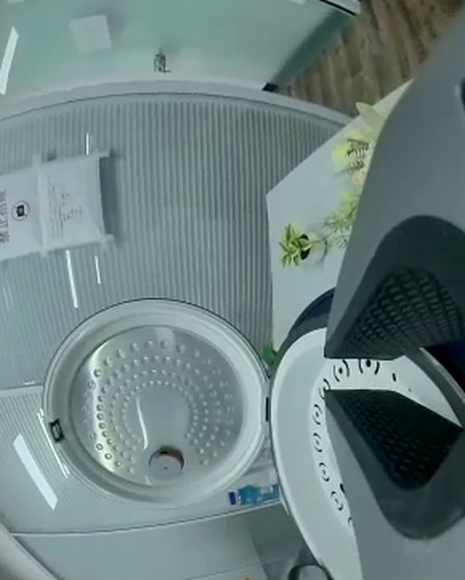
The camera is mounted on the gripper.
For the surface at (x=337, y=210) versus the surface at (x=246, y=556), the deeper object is the surface at (x=246, y=556).
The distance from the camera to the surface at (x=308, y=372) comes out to 19.5 centimetres.
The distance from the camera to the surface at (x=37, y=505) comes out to 76.0 centimetres.
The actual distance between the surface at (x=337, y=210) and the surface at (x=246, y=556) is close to 250.9 centimetres.
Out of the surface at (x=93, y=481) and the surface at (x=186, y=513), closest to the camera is the surface at (x=93, y=481).
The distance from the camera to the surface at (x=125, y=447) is 23.0 centimetres.
